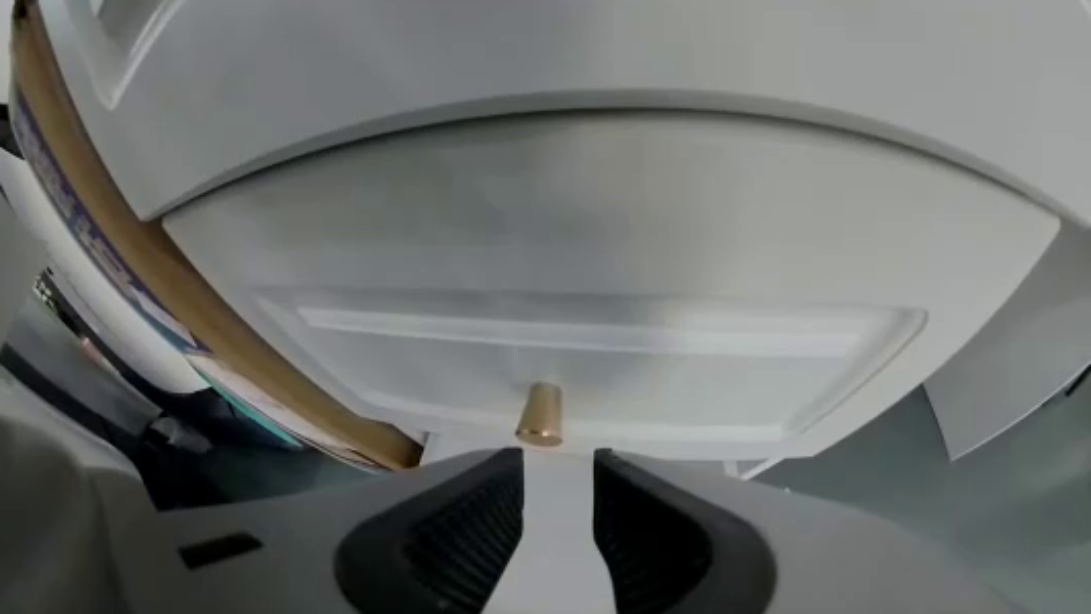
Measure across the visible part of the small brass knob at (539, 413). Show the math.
Real size ≈ 2.8 cm
Endpoints: (539, 383), (539, 447)
Apparent size = 447 - 383 = 64 px
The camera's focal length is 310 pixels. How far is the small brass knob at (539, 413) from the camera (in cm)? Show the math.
Depth = focal length * real size / apparent size = 310 * 2.8 / 64 = 13.6 cm
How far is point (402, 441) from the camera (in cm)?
32.8
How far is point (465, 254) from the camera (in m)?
0.078
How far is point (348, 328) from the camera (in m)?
0.119
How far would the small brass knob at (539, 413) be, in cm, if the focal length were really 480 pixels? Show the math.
Depth = focal length * real size / apparent size = 480 * 2.8 / 64 = 21.0 cm
